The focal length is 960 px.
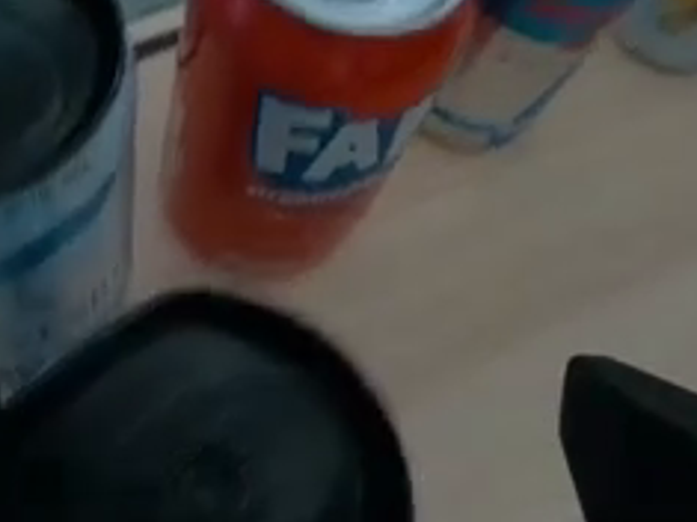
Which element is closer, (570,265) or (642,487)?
(642,487)

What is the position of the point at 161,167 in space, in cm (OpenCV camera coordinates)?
(-6.1, -3.0, 30.7)

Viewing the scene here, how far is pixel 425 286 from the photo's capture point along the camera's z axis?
1.028 ft

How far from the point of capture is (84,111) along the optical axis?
0.138 metres

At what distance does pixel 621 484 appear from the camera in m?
0.101

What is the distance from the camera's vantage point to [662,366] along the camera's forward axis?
1.061 ft

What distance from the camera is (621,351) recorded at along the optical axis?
322mm

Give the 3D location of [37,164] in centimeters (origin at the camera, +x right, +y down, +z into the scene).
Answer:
(-4.5, -1.4, 13.3)

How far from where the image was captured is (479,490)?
0.292 m

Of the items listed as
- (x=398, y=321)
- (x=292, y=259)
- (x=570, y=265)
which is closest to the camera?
(x=292, y=259)

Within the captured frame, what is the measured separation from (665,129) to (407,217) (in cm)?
10.8

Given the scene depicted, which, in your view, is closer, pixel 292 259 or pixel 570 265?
pixel 292 259

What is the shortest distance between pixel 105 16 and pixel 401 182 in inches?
7.61

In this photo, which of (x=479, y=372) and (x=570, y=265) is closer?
(x=479, y=372)

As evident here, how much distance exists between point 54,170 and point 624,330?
235mm

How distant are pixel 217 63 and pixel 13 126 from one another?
0.282 feet

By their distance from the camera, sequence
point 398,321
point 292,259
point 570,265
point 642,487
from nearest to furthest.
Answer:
point 642,487 < point 292,259 < point 398,321 < point 570,265

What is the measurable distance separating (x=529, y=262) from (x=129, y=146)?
0.651 ft

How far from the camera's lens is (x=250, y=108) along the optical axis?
21.6 centimetres

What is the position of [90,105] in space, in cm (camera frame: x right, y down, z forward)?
(-3.8, -2.3, 13.8)

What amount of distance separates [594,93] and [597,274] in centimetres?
7.2

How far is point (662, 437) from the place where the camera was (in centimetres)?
9.4

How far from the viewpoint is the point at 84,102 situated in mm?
139
